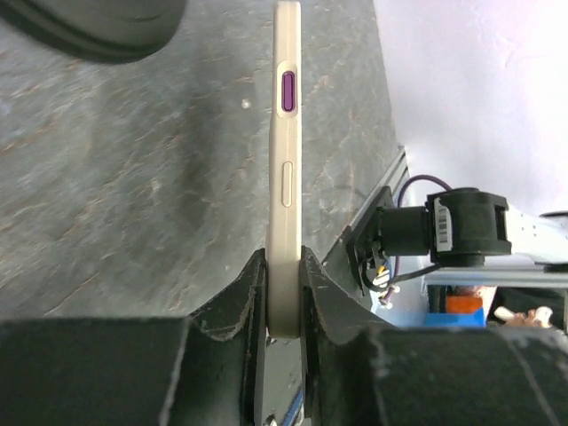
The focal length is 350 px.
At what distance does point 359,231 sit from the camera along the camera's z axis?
39.5 cm

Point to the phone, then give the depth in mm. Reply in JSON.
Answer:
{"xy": [286, 160], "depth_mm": 135}

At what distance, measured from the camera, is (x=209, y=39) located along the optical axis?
8.23 inches

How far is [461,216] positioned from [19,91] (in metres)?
0.372

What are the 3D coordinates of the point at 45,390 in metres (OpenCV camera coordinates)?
(-0.021, 0.015, 0.030)

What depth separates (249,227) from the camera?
0.228 meters

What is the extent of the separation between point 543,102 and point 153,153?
65.2 cm

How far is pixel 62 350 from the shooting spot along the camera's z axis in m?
0.033

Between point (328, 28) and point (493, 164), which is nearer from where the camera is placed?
point (328, 28)

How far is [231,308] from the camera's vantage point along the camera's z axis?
0.087m

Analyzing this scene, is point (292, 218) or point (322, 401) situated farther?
point (292, 218)

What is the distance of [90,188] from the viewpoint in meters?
0.138

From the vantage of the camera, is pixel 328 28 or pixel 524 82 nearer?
pixel 328 28

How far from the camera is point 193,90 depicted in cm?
19.3

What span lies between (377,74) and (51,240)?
0.553 m

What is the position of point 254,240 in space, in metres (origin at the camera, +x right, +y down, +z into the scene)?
(-0.023, 0.018, 0.231)

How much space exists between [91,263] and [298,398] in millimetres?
193

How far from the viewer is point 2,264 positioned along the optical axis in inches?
4.36
